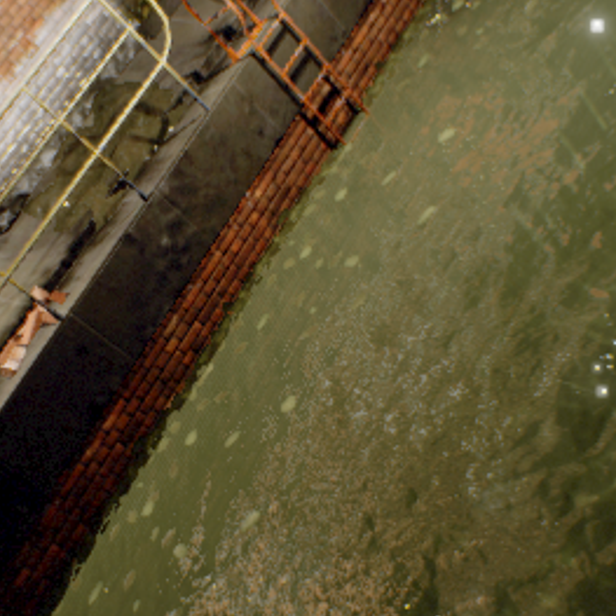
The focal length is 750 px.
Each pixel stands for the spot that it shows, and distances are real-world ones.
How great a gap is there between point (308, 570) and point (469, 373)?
9.43ft

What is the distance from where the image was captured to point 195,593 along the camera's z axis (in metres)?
6.48

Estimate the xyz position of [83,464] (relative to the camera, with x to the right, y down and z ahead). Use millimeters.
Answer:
(-1850, 1289, 5851)

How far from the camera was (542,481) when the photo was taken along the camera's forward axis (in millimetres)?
7889

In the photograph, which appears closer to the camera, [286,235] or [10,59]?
[286,235]

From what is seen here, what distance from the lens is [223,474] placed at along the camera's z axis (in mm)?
6660

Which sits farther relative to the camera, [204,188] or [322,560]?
[322,560]

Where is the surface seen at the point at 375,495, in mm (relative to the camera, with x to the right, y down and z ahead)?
(654, 1954, 7768)

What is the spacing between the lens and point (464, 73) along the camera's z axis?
8.49 meters

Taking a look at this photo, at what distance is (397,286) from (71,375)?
360 cm

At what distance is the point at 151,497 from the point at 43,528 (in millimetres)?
936

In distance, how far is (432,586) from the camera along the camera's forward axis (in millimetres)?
7639

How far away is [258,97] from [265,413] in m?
2.86

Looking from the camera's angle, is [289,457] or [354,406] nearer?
[289,457]

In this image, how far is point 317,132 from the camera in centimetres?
729

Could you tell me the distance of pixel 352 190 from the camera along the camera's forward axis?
7.56 metres

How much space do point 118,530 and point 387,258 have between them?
387 centimetres

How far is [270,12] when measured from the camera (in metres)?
7.19

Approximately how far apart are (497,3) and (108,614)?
295 inches

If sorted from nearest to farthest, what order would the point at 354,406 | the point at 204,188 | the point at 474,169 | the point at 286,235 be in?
the point at 204,188 < the point at 286,235 < the point at 354,406 < the point at 474,169

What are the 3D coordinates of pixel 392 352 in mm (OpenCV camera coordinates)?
(817, 486, 7891)

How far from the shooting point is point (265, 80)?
686 centimetres

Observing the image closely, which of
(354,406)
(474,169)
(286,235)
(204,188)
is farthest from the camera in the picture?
(474,169)
